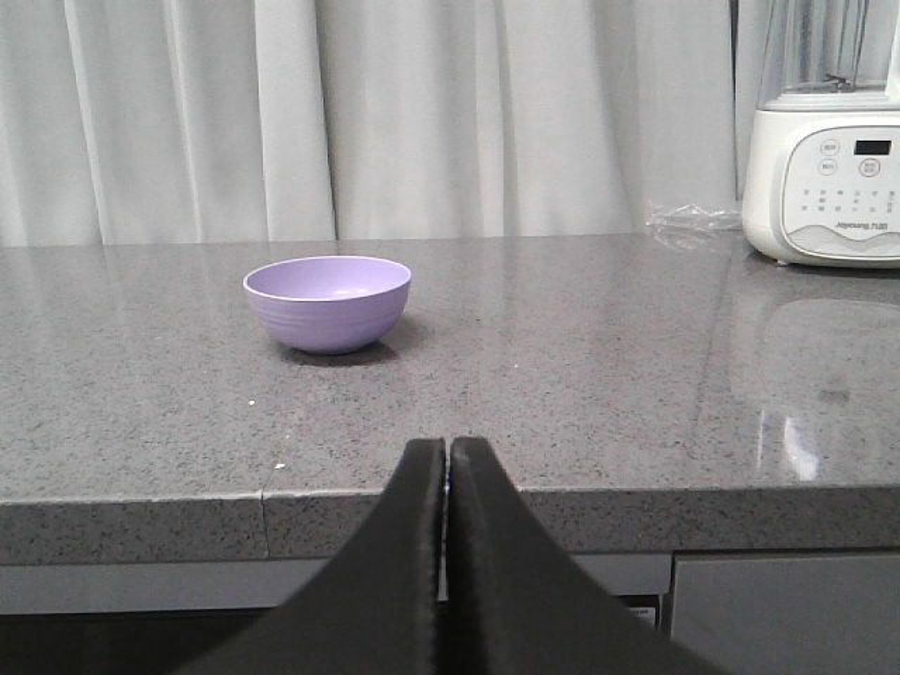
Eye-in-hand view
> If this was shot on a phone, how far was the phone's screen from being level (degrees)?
70°.
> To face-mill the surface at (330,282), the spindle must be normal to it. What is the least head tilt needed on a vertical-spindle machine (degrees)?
64°.
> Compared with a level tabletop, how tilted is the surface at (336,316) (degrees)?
74°.
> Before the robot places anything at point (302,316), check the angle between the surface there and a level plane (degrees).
76°.
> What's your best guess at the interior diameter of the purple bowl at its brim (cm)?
13 cm.
